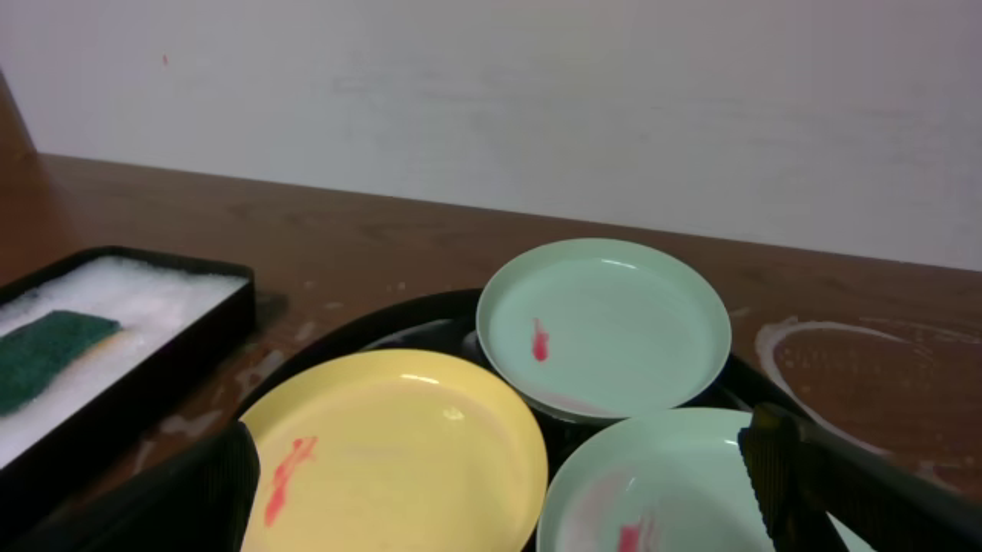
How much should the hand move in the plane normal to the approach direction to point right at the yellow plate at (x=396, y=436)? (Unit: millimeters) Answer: Left by 56 millimeters; down by 147 millimeters
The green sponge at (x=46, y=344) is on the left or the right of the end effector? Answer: Left
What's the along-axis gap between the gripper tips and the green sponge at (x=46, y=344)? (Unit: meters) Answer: 0.225 meters
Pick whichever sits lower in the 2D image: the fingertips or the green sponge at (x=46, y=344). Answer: The fingertips
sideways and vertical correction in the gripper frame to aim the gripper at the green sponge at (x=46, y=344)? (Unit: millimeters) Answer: Left by 315 millimeters; down by 120 millimeters
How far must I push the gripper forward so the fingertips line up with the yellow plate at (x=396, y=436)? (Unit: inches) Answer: 6.5 inches
